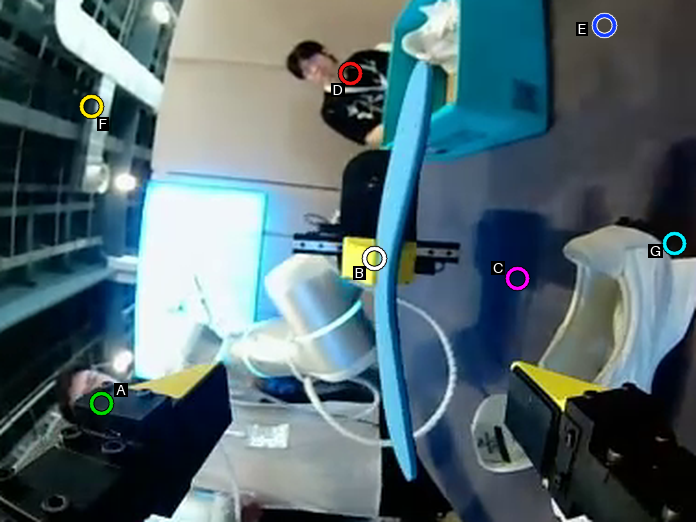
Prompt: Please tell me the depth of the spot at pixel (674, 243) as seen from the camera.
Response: 25.2 centimetres

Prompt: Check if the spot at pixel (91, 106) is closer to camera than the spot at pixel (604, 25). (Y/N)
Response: N

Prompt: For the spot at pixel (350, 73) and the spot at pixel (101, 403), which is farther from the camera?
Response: the spot at pixel (350, 73)

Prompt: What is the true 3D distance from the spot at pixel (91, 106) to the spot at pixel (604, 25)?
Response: 561.6 centimetres

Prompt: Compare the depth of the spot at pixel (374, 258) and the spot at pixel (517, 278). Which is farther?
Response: the spot at pixel (517, 278)

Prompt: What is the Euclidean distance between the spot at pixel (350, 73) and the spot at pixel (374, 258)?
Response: 173.9 centimetres

